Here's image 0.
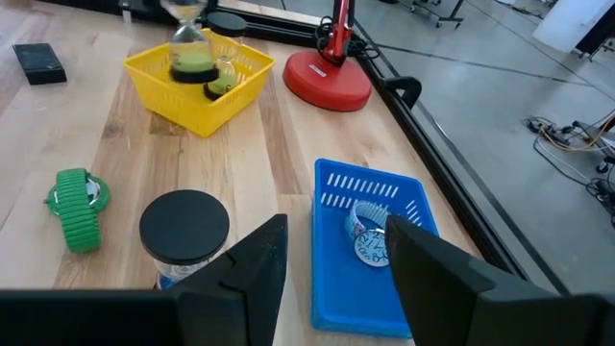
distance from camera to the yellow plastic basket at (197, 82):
11.0 inches.
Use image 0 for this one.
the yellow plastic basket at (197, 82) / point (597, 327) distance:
11.7 inches.
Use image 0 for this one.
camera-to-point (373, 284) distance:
11.2 inches.
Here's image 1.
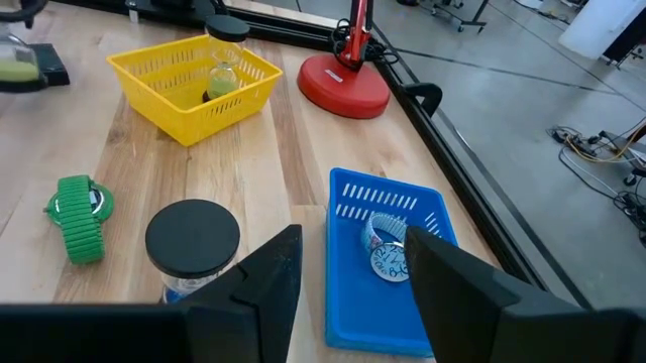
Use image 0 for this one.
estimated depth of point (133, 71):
12.8 inches.
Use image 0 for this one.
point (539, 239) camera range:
70.4 inches.
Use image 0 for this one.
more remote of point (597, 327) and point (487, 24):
Point (487, 24).
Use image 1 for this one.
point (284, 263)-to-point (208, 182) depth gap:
9.7 inches.
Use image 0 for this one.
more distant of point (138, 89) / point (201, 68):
Point (138, 89).
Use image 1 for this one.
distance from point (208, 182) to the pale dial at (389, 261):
7.4 inches.
